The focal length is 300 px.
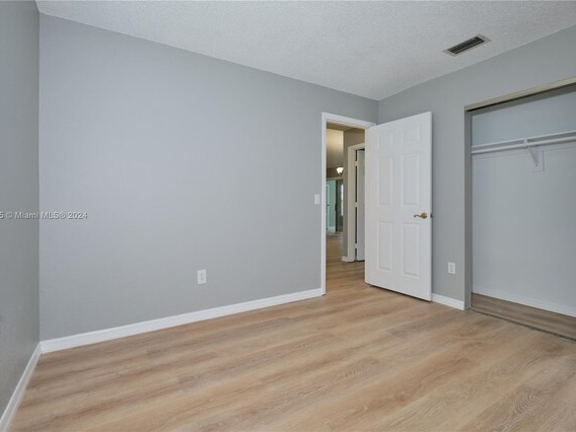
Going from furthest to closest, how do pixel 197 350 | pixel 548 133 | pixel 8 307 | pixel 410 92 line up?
pixel 410 92
pixel 548 133
pixel 197 350
pixel 8 307

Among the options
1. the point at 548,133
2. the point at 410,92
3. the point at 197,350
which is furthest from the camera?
the point at 410,92

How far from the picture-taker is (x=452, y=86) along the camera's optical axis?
3263mm

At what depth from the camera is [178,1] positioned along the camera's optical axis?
81.7 inches

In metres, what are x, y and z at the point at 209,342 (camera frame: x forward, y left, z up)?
(2.34, 0.61, -0.98)

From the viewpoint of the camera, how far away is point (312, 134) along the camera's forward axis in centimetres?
350

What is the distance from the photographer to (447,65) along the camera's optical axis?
3.12 metres

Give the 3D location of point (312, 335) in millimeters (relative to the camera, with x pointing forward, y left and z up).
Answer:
(2489, -199, -974)

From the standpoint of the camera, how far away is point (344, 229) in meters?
5.74

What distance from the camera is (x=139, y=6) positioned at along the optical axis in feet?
6.94

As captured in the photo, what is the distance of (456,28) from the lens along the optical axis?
2.46 meters

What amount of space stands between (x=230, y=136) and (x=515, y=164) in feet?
9.73

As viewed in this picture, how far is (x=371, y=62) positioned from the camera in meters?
3.01

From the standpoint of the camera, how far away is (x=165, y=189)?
103 inches

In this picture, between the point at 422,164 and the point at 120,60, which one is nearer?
the point at 120,60

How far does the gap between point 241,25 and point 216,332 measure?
248 centimetres

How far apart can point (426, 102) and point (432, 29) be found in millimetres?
1156

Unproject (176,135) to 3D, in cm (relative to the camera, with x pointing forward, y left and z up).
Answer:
(265, 98, 71)

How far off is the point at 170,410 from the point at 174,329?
3.59ft

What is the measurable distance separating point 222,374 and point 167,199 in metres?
1.49

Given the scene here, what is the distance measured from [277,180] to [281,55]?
1192 millimetres

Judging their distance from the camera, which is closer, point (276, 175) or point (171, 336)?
point (171, 336)

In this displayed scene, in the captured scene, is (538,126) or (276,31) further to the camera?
(538,126)
